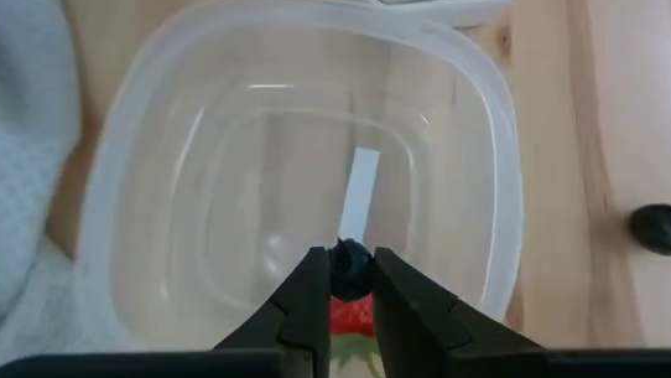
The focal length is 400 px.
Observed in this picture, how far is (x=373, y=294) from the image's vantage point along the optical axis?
10.1 cm

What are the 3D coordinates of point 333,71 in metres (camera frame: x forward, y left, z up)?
(0.222, 0.001, 0.064)

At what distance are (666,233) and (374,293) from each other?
16.7cm

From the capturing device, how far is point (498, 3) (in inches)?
8.28

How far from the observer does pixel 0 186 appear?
175mm

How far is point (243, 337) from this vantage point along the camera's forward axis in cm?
6.0

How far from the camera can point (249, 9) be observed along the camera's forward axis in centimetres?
18.7

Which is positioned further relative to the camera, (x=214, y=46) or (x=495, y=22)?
(x=495, y=22)

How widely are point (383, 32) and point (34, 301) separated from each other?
0.22 meters

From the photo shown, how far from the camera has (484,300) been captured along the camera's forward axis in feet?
0.65

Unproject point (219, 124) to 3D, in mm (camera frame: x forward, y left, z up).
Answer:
(214, 62, 34)

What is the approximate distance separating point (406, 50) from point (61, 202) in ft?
0.68

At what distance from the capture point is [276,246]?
7.91 inches

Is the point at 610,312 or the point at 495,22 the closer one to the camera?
the point at 610,312

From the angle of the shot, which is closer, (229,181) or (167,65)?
(167,65)

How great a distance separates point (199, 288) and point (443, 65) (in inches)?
6.85

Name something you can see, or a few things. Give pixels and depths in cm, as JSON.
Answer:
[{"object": "tub", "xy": [298, 161], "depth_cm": 21.1}, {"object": "dark round berry", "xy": [353, 263], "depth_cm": 10.6}]

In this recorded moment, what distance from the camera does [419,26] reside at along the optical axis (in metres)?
0.21
